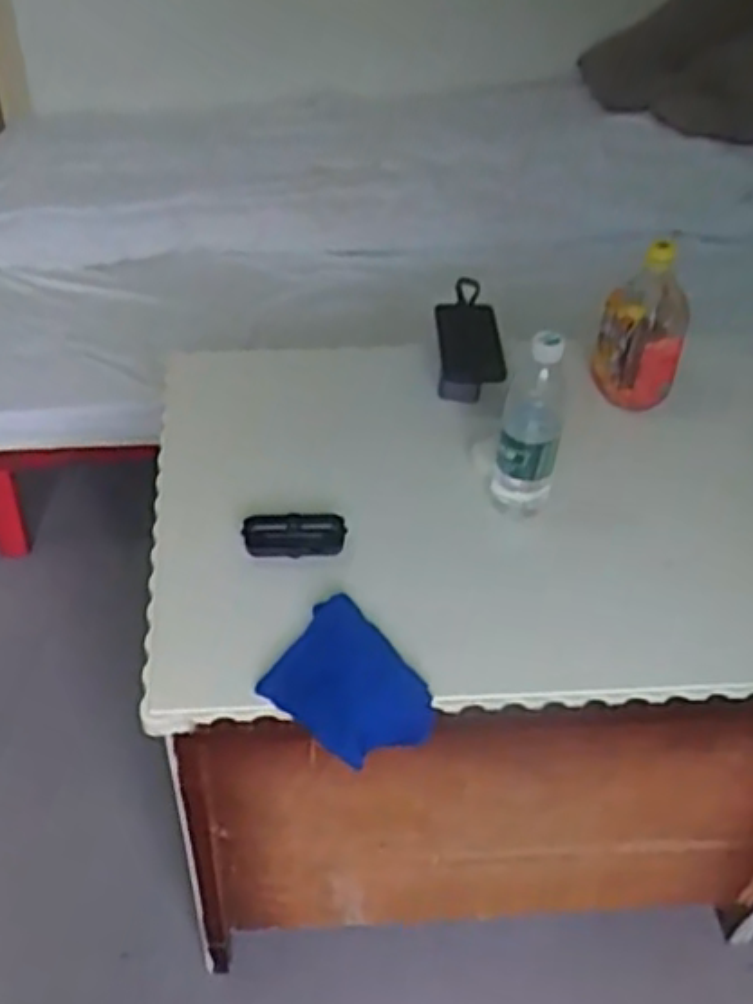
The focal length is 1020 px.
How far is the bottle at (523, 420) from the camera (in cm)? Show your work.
Endpoints: (548, 330), (516, 509)
True size ≈ 19.3 cm
Size in pixels = √((548 - 516)² + (509 - 330)²) = 182 px
Depth = focal length × true size / size in pixels = 1020 × 19.3 / 182 = 108.2 cm
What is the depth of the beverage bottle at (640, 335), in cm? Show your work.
Endpoints: (665, 238), (622, 409)
True size ≈ 19.9 cm
Size in pixels = √((665 - 622)² + (409 - 238)²) = 176 px
Depth = focal length × true size / size in pixels = 1020 × 19.9 / 176 = 115.3 cm
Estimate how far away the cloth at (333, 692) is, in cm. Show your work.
Endpoints: (296, 640), (421, 744)
True size ≈ 16.0 cm
Size in pixels = √((421 - 296)² + (744 - 640)²) = 163 px
Depth = focal length × true size / size in pixels = 1020 × 16.0 / 163 = 100.1 cm
